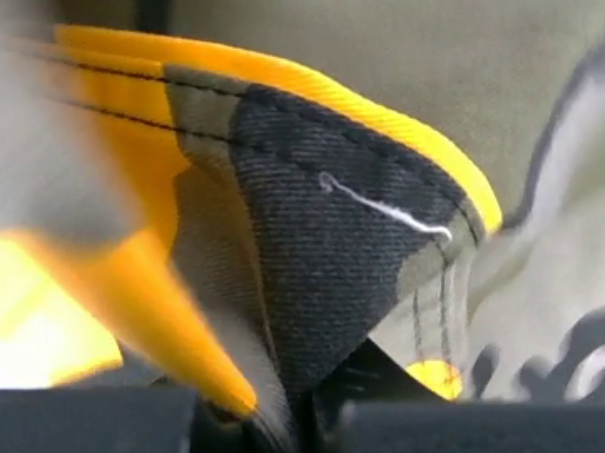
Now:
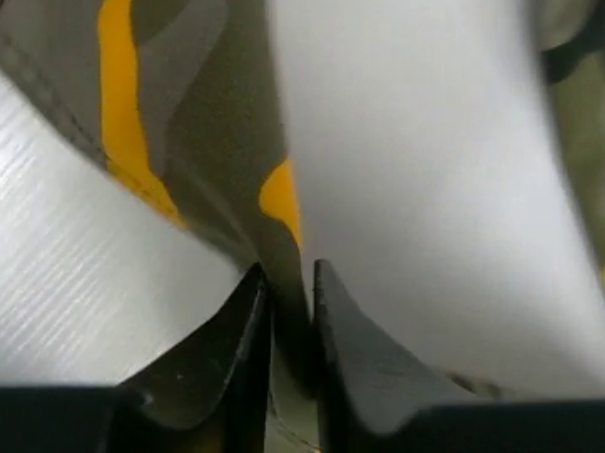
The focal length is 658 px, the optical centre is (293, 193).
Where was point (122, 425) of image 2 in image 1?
on the gripper
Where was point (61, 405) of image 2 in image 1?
on the gripper
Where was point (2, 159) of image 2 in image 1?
out of view
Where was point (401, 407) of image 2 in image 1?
on the gripper
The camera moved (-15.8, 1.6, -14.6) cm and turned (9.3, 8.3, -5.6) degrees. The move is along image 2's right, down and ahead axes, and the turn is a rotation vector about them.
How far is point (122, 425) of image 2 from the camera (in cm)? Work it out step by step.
Same point in image 1: it moves with the camera, so can't triangulate
Depth by eye ≈ 3.9 cm
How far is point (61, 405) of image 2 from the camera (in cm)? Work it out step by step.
Same point in image 1: it moves with the camera, so can't triangulate
Depth by eye ≈ 3.4 cm
